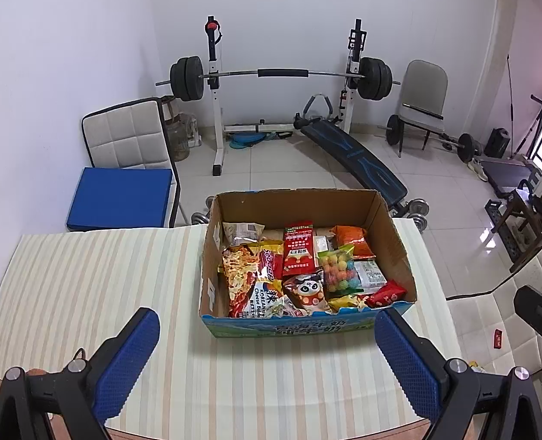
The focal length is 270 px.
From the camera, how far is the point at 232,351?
39.6 centimetres

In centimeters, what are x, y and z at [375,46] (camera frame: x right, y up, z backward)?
(79.8, 132.5, -157.7)

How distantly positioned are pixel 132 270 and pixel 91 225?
492 mm

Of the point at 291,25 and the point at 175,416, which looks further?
the point at 291,25

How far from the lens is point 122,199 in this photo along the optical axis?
35.23 inches

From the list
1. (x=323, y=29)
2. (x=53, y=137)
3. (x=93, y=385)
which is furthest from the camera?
(x=323, y=29)

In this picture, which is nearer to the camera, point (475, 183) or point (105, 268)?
point (105, 268)

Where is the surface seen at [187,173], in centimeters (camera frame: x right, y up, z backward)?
(-60.6, 34.0, -183.4)

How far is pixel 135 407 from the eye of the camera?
1.023 ft

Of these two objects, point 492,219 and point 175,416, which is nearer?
point 175,416

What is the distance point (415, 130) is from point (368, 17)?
117.2 cm

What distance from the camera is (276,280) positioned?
44.8cm

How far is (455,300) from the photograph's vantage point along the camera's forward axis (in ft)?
2.345

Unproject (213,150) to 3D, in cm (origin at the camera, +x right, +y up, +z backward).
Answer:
(-46.0, 56.2, -202.8)

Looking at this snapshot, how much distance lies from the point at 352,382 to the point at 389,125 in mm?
2255

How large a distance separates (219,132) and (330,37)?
110.8cm

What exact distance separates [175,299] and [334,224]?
357 millimetres

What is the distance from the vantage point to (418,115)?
5.681 ft

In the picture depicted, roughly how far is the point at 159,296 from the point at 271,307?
22.0 cm

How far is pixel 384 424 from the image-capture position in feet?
0.982

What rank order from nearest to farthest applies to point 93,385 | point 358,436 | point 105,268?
point 93,385
point 358,436
point 105,268

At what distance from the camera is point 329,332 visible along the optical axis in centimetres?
41.1

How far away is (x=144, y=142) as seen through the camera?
98.2 centimetres
